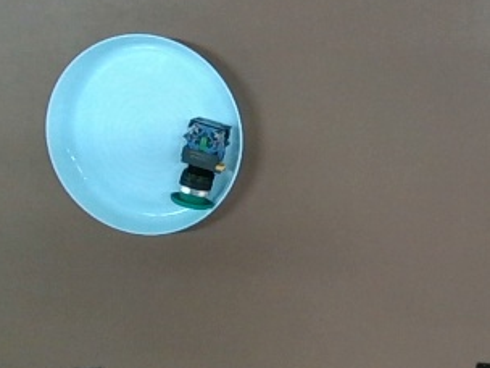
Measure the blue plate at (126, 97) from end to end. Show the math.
Actual size ≈ 18.3 cm
Opposite edges: (145, 34), (145, 233)
Apparent size = 233 - 34 = 199 px
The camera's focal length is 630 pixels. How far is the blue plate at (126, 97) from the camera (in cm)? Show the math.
Distance = focal length × actual size / apparent size = 630 × 18.3 / 199 = 57.9 cm
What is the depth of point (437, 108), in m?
0.550
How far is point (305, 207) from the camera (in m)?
0.577
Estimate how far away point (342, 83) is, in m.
0.555
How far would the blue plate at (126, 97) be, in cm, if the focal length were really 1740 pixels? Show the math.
Distance = focal length × actual size / apparent size = 1740 × 18.3 / 199 = 160.0 cm
